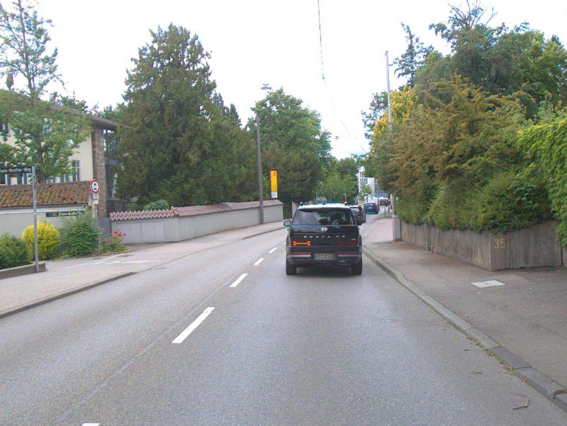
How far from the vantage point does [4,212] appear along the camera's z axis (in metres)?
28.7

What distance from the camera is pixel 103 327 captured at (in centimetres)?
930

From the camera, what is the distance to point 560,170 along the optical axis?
43.9 ft

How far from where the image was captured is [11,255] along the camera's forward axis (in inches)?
771

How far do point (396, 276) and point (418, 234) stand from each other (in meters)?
9.72

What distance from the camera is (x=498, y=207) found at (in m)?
14.2

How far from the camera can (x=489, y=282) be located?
12389mm

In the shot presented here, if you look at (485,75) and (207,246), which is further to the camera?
(485,75)

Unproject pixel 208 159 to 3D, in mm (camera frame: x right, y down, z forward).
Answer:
(-5166, -3565, 46375)

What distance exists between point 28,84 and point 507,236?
100ft

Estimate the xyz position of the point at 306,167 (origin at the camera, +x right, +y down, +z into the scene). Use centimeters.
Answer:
(278, -514, 7904)

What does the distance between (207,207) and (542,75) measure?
4182 centimetres

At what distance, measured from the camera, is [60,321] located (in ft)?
33.6

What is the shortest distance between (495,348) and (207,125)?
1502 inches

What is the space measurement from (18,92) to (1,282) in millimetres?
23590

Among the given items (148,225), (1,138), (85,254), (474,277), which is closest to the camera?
(474,277)

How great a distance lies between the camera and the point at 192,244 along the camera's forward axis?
116 ft

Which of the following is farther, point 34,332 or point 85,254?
point 85,254

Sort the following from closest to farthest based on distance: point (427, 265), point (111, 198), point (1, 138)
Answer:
point (427, 265) < point (1, 138) < point (111, 198)

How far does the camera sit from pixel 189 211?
130 ft

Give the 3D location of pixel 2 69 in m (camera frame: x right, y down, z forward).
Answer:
(-14.96, -7.30, 36.29)

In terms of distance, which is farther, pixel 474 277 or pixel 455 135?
pixel 455 135

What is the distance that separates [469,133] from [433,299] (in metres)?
6.59
